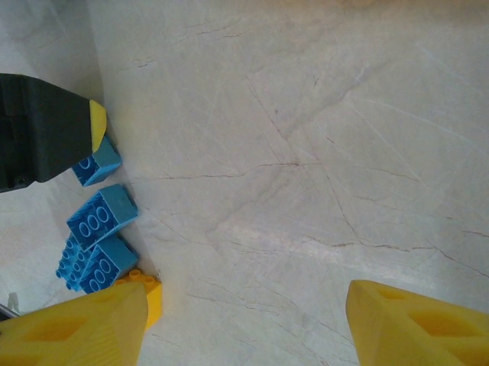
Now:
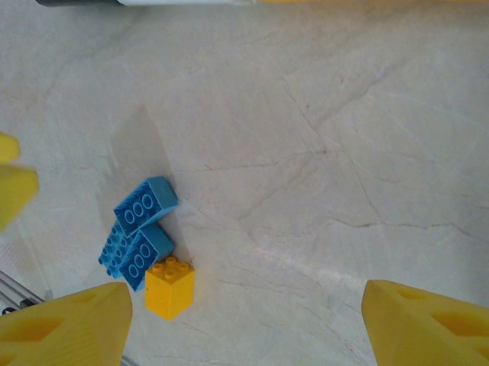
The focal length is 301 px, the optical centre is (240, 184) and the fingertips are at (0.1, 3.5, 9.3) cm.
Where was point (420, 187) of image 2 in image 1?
[402, 207]
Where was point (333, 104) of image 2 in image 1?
[305, 110]
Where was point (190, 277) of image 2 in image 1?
[158, 290]
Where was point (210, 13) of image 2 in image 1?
out of view
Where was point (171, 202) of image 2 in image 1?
[129, 214]
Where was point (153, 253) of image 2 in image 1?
[113, 269]
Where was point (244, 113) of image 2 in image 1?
[204, 117]
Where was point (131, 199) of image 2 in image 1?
[85, 210]
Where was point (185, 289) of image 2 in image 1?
[153, 302]
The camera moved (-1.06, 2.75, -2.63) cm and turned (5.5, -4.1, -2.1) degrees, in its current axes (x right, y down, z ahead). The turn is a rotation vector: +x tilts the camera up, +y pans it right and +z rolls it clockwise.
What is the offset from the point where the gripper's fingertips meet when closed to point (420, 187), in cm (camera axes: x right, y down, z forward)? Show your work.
Match in image 1: (402, 207)
Lens distortion: small
Without the rotation = (402, 207) rotated by (-5.5, 4.1, 2.1) degrees = (432, 245)
Disparity in y = 245 - 187 = 58 px
Pixels from centre = 245 - 184 = 61 px
Depth = (focal length * move down - pixels from centre * move ahead) / disparity = (301 * 2.75 - 61 * (-2.63)) / 58 = (827.75 - (-160.43)) / 58 = 988.18 / 58 = 17.0 cm
Right of the camera = (x - centre x) * depth / focal length = (420 - 240) * 17.0 / 301 = 10.2 cm
Down from the camera = (y - centre y) * depth / focal length = (187 - 184) * 17.0 / 301 = 0.2 cm
Offset = (right, down, depth) - fingertips = (10.2, 0.2, 17.0) - (0.1, 3.5, 9.3) = (10.1, -3.3, 7.7) cm
Between the fingers? no
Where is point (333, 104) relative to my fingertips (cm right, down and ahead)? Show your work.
Match in image 1: (305, 110)
Lens distortion: small
Without the rotation = (305, 110) rotated by (-5.5, 4.1, 2.1) degrees = (329, 142)
Disparity in y = 142 - 104 = 38 px
Pixels from centre = 142 - 184 = -42 px
Depth = (focal length * move down - pixels from centre * move ahead) / disparity = (301 * 2.75 - (-42) * (-2.63)) / 38 = (827.75 - 110.46) / 38 = 717.29 / 38 = 18.9 cm
Right of the camera = (x - centre x) * depth / focal length = (333 - 240) * 18.9 / 301 = 5.8 cm
Down from the camera = (y - centre y) * depth / focal length = (104 - 184) * 18.9 / 301 = -5.0 cm
Offset = (right, down, depth) - fingertips = (5.8, -5.0, 18.9) - (0.1, 3.5, 9.3) = (5.7, -8.5, 9.6) cm
Between the fingers? no
